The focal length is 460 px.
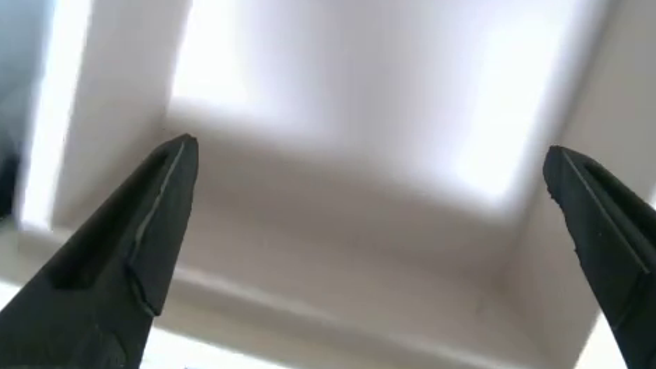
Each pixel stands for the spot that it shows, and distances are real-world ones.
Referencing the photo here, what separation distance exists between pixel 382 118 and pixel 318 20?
3.89 inches

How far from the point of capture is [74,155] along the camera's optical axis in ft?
0.949

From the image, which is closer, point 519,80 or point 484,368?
point 484,368

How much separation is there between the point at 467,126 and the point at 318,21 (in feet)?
0.510

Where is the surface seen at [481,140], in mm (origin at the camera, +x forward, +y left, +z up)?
(387, -133, 38)

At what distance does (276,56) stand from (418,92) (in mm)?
126

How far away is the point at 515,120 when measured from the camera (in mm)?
380

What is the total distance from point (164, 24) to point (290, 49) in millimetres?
102

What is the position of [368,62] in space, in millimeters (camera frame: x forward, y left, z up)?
(382, -35, 104)

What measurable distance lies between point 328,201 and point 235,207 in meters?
0.084

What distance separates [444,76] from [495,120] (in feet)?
0.192

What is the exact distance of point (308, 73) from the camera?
1.282 ft

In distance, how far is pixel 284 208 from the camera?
417 mm

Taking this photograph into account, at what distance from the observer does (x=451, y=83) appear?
1.245 feet

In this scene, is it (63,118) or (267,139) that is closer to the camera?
(63,118)

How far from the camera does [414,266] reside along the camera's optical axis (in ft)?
1.325

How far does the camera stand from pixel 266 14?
383 millimetres

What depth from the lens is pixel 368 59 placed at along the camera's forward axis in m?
0.382

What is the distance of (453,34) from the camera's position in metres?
0.370

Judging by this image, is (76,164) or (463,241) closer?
(76,164)

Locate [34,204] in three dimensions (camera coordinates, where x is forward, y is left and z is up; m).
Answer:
(0.274, 0.173, -0.012)
